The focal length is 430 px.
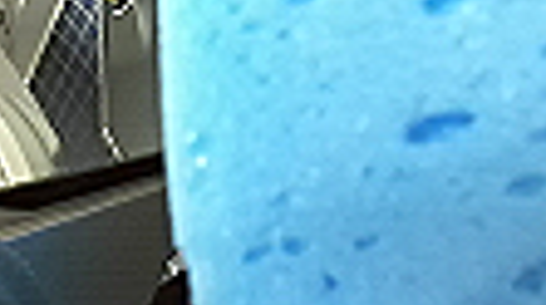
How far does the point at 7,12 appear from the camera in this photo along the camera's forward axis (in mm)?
865

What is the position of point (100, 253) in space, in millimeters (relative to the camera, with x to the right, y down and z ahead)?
(-65, 38, 159)

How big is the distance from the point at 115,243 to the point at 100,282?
0.051 feet

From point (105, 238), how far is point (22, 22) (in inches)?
36.58

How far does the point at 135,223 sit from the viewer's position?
0.175 metres

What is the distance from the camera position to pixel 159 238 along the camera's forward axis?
0.185 metres

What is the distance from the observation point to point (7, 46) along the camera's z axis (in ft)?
2.934

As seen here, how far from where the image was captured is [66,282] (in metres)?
0.146

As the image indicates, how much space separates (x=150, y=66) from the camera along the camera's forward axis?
0.576 metres

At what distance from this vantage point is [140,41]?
58.4cm

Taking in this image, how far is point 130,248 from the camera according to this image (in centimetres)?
17.2

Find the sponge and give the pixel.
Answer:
(391,115)

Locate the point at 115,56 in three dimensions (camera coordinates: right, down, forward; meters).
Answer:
(-0.233, -0.142, 0.609)
